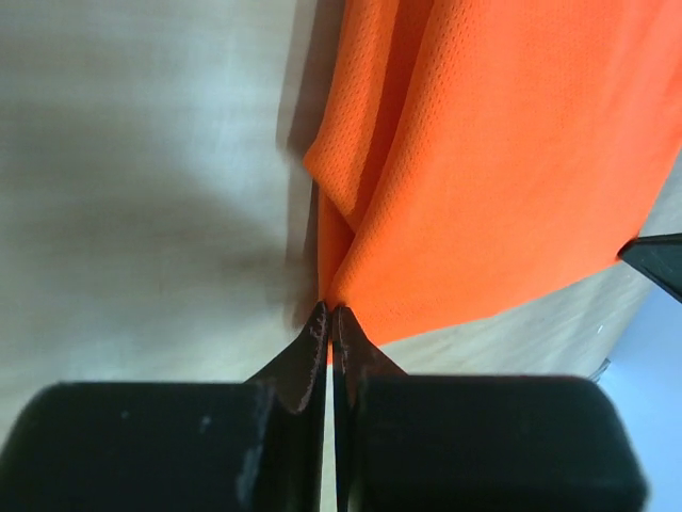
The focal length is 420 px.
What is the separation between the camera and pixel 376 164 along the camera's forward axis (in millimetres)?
128

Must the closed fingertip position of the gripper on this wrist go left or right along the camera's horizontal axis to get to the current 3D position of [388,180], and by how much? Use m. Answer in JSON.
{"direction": "right", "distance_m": 0.018}

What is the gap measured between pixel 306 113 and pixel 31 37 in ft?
0.21

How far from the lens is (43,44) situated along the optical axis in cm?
7.8

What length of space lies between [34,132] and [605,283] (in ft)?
1.60

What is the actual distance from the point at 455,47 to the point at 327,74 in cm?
3.7

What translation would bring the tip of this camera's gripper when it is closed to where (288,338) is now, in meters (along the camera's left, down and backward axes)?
(0.018, 0.013, -0.016)

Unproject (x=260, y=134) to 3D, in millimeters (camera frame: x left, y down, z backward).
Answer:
(22, -34, -114)

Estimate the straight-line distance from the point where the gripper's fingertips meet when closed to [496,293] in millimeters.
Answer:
103

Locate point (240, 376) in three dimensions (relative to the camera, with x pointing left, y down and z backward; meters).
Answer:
(0.039, 0.045, -0.160)

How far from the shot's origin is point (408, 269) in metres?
0.16

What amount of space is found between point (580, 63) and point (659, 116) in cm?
10.2

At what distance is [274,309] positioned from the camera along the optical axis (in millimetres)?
153

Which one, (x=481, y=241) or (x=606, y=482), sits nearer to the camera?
(x=606, y=482)

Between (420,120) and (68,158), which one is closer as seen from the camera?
(68,158)

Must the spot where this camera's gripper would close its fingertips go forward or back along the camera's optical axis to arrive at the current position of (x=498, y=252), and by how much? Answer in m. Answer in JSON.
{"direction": "forward", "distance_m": 0.043}

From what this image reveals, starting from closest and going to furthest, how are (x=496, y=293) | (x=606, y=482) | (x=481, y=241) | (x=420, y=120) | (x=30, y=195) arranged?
(x=606, y=482), (x=30, y=195), (x=420, y=120), (x=481, y=241), (x=496, y=293)

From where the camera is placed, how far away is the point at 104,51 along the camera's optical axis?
84 millimetres

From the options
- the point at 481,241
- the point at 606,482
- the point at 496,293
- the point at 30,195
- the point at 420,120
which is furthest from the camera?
the point at 496,293

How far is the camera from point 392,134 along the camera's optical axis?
0.13 m

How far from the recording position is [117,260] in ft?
0.35

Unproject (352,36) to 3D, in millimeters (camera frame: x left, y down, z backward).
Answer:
(-3, -58, -109)

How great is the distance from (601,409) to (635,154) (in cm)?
25.1

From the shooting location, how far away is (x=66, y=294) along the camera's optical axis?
0.342ft

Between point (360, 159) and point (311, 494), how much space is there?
0.290ft

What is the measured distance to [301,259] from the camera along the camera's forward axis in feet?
0.49

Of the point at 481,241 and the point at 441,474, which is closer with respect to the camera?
the point at 441,474
